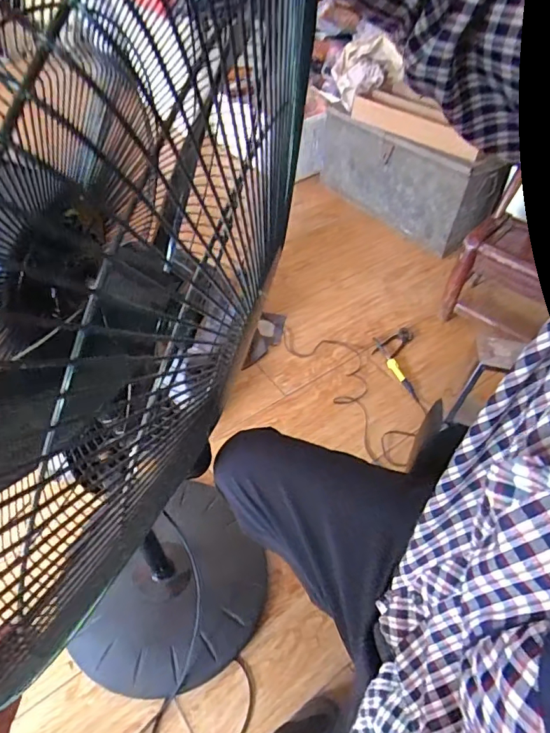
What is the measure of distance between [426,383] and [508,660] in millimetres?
1057

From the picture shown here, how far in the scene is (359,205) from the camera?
1.619 m

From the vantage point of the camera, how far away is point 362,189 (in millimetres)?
1575

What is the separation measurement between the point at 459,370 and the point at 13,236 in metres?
1.168

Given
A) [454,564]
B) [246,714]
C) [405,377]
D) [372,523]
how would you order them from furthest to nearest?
[405,377]
[246,714]
[372,523]
[454,564]

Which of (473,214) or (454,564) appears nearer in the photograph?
(454,564)

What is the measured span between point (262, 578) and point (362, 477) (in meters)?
0.461

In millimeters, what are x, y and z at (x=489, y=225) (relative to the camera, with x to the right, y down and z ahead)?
(512, -336, 1129)

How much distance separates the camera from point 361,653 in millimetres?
502

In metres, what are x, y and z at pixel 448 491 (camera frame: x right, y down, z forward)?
(0.127, 0.091, 0.346)

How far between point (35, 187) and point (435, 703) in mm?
424

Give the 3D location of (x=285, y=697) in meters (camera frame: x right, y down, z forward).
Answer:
(0.019, 0.592, 0.849)

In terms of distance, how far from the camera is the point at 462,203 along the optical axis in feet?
4.136

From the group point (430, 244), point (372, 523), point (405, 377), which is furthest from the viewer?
point (430, 244)

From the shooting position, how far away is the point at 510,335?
50.32 inches

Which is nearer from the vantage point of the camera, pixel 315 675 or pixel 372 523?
pixel 372 523

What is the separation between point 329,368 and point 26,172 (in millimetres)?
1116

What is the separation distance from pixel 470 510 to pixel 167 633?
29.26 inches

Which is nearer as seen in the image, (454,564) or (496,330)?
(454,564)

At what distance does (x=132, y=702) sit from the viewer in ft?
2.797

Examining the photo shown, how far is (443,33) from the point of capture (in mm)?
300

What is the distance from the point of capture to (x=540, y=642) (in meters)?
0.213

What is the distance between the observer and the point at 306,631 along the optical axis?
92.2 cm
